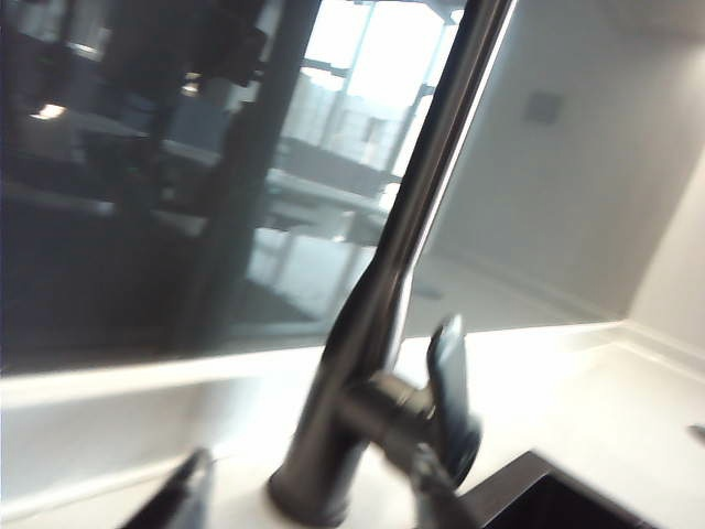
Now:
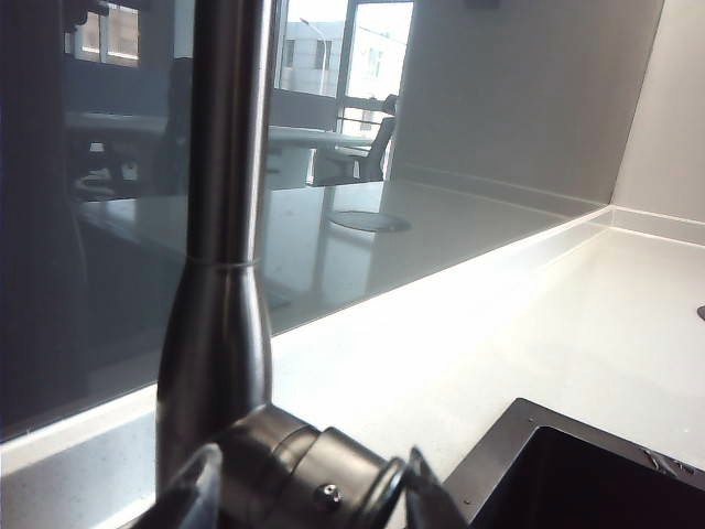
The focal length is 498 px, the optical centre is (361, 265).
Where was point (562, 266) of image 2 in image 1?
[572, 363]
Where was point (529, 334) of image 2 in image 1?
[540, 408]
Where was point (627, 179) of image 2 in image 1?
[641, 301]
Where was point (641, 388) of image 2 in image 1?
[631, 473]
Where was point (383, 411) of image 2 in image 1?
hidden
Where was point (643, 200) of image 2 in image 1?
[653, 324]
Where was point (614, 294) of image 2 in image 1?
[616, 397]
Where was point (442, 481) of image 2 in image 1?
[467, 490]
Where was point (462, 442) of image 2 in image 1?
[482, 469]
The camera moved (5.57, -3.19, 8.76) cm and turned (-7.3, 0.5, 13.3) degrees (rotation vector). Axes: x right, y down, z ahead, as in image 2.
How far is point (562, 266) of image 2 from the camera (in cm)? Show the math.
In image 1: (572, 363)
Lens distortion: small
Without the rotation = (572, 363) rotated by (7.3, -0.5, -13.3) degrees = (574, 249)
Parallax in y = 249 - 266 = -17 px
Pixels from centre = 249 - 265 = -16 px
Depth = (focal length * move down - pixels from centre * move ahead) / parallax = (498 * (-3.19) - (-16) * 8.76) / (-17) = (-1588.62 - (-140.16)) / (-17) = -1448.46 / (-17) = 85.2 cm
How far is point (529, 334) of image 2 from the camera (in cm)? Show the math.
In image 1: (540, 408)
Lens distortion: small
Without the rotation = (540, 408) rotated by (7.3, -0.5, -13.3) degrees = (551, 299)
Parallax in y = 299 - 334 = -35 px
Pixels from centre = 299 - 265 = 34 px
Depth = (focal length * move down - pixels from centre * move ahead) / parallax = (498 * (-3.19) - 34 * 8.76) / (-35) = (-1588.62 - 297.84) / (-35) = -1886.46 / (-35) = 53.9 cm
